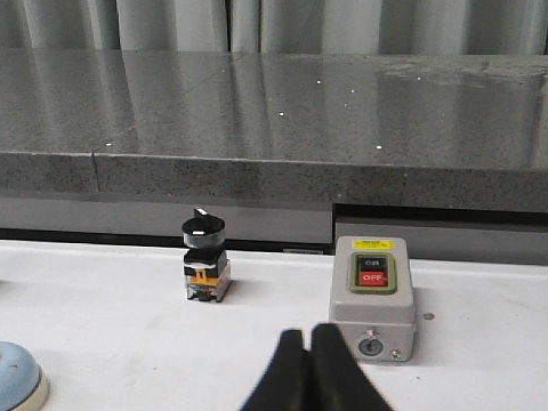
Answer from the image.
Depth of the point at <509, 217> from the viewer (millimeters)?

The camera is 506 mm from the point at <509, 217>.

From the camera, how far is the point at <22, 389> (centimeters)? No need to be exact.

Somewhere near 35 cm.

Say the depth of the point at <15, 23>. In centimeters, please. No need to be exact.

It's about 123 cm away.

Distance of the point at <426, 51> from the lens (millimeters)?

About 1094 mm.

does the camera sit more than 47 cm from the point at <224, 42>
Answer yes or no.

yes

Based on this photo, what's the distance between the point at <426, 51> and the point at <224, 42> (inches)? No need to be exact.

The distance is about 16 in.

